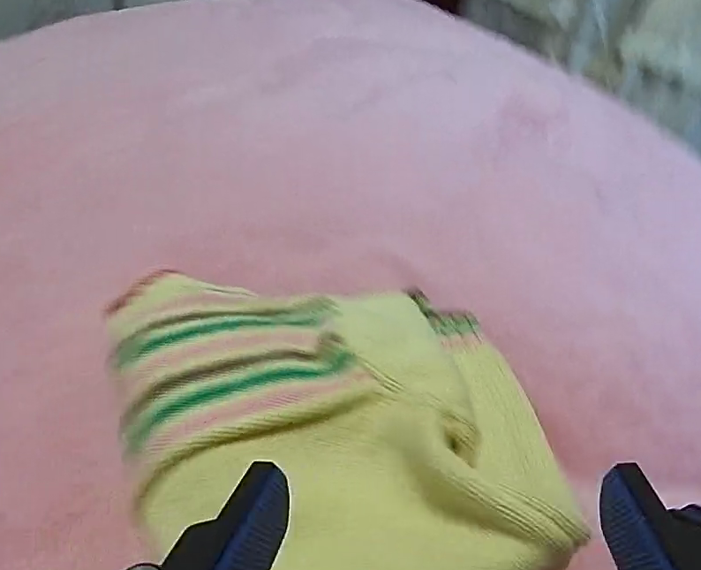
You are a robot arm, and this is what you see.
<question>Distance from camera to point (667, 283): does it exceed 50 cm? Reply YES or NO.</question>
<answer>NO.</answer>
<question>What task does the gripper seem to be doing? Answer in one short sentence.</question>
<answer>It seems to be folding or picking up a piece of knitted fabric.</answer>
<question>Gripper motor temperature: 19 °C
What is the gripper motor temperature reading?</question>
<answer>It reads 19 °C.</answer>
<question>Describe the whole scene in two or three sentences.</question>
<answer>A yellow knitted item with green, brown and pink stripes lies bunched or folded on a soft pink surface with a rounded edge. The two dark tips of a gripper show at the bottom of the view. The background past the pink surface is blurry.</answer>
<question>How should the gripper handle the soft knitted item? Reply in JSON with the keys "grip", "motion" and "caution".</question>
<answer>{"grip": "pinch a fold of the fabric gently", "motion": "lift slowly and smoothly", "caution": "avoid snagging or stretching the knit"}</answer>
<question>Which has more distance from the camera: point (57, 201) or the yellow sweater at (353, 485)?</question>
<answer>point (57, 201)</answer>
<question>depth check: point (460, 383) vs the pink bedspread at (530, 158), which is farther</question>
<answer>pink bedspread at (530, 158)</answer>
